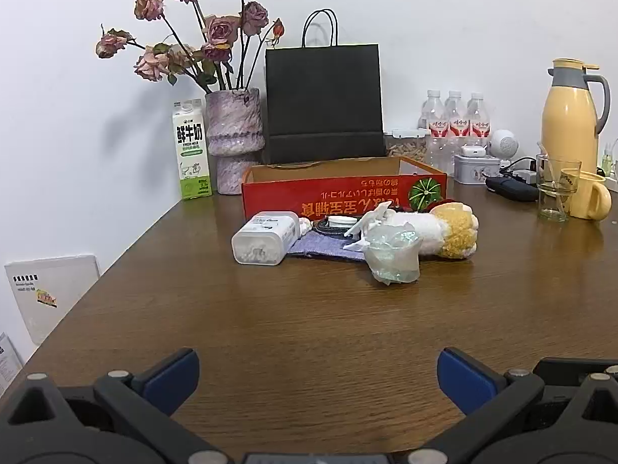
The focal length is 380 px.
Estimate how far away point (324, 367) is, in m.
0.27
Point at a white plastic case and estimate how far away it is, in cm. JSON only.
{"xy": [265, 239], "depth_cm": 43.3}
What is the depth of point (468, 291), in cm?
35.9
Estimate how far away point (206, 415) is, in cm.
22.6
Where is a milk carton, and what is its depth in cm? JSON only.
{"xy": [192, 151], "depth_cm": 79.2}
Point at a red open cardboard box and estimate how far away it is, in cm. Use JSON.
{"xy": [348, 188], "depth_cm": 55.3}
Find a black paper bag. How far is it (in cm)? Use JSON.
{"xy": [325, 103], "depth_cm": 75.8}
